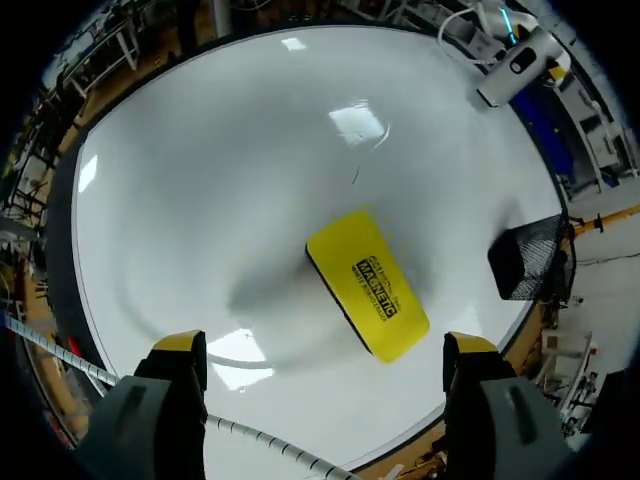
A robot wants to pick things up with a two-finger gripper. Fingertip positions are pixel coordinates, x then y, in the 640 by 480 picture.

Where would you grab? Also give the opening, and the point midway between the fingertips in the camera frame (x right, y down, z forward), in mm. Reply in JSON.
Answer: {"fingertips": [[327, 315], [401, 265]], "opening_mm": 72, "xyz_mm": [32, 35, 157]}

